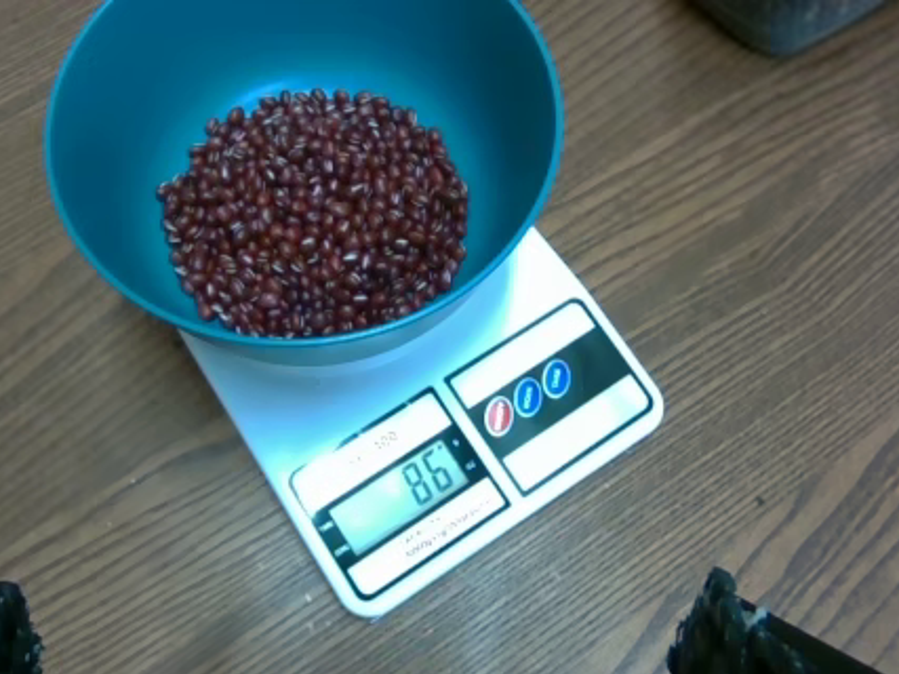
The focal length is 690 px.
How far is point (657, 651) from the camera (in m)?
0.259
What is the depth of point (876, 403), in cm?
29.0
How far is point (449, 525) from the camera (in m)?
0.262
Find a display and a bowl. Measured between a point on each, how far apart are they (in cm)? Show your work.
Display: pixel (424, 481), depth ~ 26.5 cm
Bowl: pixel (171, 62), depth ~ 26.5 cm
Difference across the image ~ 19.0 cm
Depth difference = 26.5 - 26.5 = 0.0 cm
Distance = sqrt(difference across the image**2 + depth difference**2) = sqrt(19.0**2 + 0.0**2) = 19.0 cm
